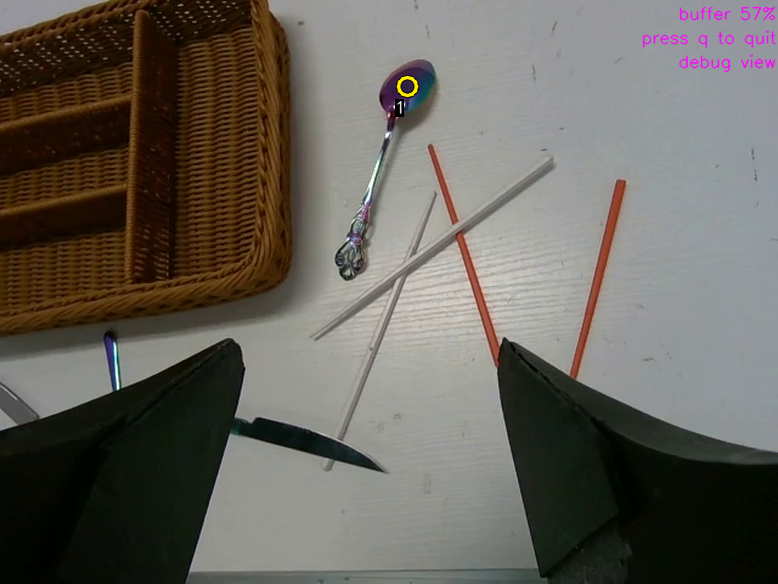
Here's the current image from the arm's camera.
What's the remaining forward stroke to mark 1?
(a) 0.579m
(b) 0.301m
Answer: b
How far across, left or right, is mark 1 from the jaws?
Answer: 0.019m to the right
